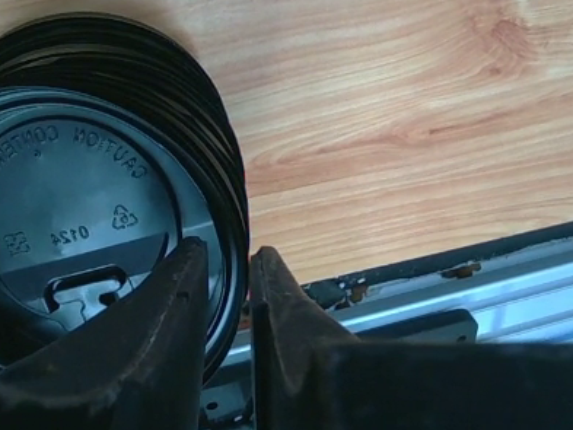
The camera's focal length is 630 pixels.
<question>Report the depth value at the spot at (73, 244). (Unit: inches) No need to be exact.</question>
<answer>Estimated at 6 inches.</answer>
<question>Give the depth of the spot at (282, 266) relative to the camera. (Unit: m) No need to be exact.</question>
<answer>Roughly 0.12 metres.</answer>
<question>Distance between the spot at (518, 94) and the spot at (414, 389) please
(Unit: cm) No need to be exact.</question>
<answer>26 centimetres</answer>
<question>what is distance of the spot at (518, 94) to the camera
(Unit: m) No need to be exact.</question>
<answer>Somewhere near 0.27 metres.</answer>
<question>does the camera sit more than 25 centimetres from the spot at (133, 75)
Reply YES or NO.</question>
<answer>NO</answer>
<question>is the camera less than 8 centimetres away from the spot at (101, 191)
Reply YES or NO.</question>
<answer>NO</answer>
